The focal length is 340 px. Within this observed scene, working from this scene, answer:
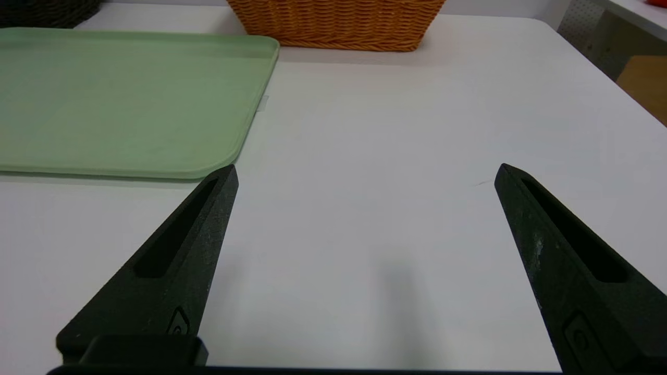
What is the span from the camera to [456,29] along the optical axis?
0.506 meters

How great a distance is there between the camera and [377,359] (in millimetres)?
173

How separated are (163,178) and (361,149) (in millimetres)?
162

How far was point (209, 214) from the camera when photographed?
9.3 cm

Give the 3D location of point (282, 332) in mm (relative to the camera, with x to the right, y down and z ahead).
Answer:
(-29, 77, 182)

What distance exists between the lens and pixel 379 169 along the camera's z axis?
0.909ft

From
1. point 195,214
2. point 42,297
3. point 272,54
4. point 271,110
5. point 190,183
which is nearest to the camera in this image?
point 195,214

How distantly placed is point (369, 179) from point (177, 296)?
207 millimetres

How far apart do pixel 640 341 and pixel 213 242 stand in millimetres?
98

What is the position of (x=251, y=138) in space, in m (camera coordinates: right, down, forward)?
(-0.076, -0.046, 0.303)

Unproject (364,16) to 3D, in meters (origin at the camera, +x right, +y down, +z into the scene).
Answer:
(0.033, -0.205, 0.398)

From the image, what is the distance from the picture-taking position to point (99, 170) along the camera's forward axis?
0.260 metres

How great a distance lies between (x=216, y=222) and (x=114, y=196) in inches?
7.80

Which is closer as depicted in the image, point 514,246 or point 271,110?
point 514,246

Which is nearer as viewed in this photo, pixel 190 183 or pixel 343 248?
pixel 343 248

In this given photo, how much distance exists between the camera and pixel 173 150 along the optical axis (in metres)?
0.285

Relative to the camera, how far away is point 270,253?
0.713 feet

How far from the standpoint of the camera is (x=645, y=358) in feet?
0.198

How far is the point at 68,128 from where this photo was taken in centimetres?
30.3

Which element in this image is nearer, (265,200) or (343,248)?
(343,248)

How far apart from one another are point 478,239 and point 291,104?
0.721 ft

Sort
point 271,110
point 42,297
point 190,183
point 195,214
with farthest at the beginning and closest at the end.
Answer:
point 271,110
point 190,183
point 42,297
point 195,214

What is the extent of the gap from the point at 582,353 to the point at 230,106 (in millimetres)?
328
